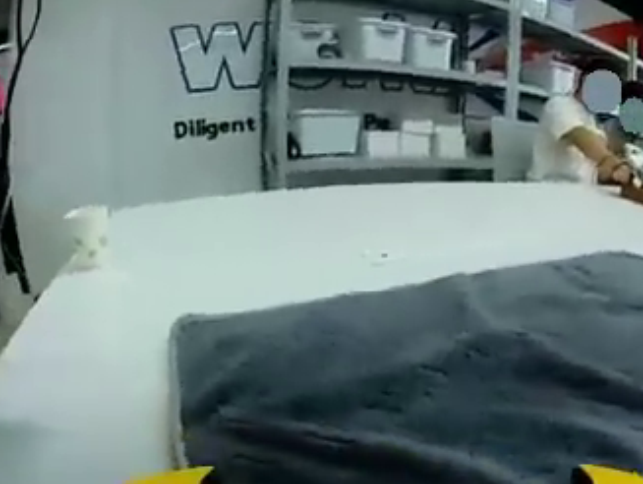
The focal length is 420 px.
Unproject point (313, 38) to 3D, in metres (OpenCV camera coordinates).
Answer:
(-0.080, -1.139, 2.140)

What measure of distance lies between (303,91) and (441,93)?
3.609ft

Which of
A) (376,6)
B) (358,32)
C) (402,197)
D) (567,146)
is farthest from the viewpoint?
(376,6)

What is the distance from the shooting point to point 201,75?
2.477m

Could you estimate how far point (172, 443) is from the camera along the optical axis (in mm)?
236

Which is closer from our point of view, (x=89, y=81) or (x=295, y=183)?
(x=89, y=81)

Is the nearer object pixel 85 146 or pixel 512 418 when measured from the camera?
pixel 512 418

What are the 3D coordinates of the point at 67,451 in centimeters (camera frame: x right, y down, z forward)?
(-18.2, 13.3, 22.1)

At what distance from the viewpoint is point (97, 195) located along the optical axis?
93.96 inches

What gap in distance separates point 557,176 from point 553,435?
174.6 centimetres

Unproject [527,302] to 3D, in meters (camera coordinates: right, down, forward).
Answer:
(0.222, 0.062, 0.407)

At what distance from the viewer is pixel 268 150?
2.665 metres

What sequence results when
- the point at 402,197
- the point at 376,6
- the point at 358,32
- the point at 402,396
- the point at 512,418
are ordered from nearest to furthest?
the point at 512,418 → the point at 402,396 → the point at 402,197 → the point at 358,32 → the point at 376,6

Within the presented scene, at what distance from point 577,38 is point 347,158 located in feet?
7.104

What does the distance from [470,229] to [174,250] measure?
51.2 cm

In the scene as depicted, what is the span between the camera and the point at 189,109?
2510 millimetres

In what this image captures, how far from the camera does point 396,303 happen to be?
0.411 meters

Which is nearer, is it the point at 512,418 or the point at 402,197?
the point at 512,418

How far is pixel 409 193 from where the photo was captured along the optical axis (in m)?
1.056

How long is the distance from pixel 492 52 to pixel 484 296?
3.283 meters

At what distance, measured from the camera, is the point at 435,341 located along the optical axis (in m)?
0.336

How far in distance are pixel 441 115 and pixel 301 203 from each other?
8.255 ft

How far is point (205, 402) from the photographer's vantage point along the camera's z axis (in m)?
0.264
